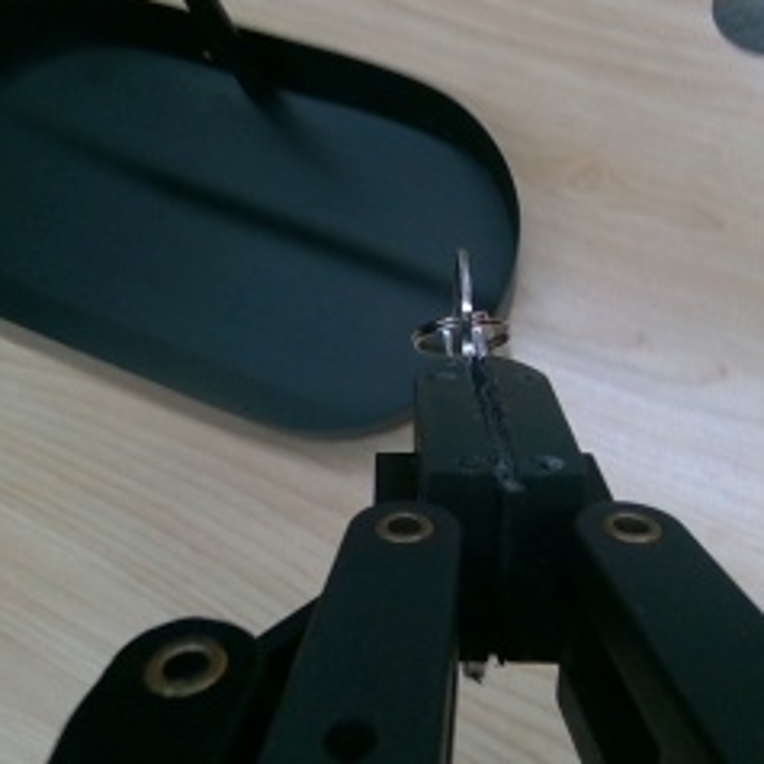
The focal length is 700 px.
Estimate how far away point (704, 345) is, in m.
0.27
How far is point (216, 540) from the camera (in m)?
0.28
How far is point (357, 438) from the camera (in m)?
0.28
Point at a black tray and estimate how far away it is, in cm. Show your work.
Pixel: (171, 184)
Endpoints: (126, 368), (262, 36)
Size in the image = √((262 − 126)² + (368 − 36)²) = 359 px
Actual size ≈ 15.9 cm
Distance from the camera = focal length × actual size / size in the image = 700 × 15.9 / 359 = 31.0 cm
